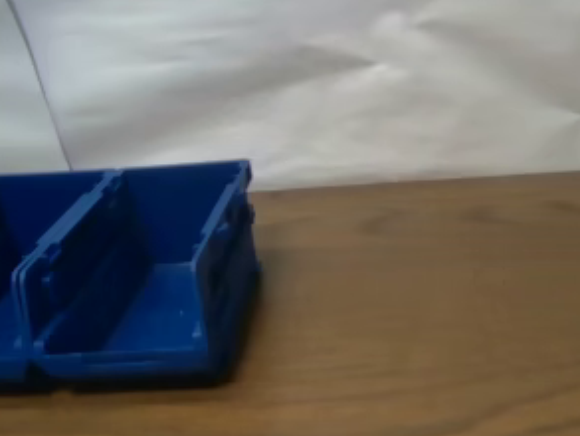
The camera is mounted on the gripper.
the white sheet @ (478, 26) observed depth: 54.4 cm.
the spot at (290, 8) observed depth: 55.5 cm.
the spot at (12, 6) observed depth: 58.2 cm.
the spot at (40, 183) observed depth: 50.8 cm.
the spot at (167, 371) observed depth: 36.7 cm.
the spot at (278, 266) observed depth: 50.1 cm.
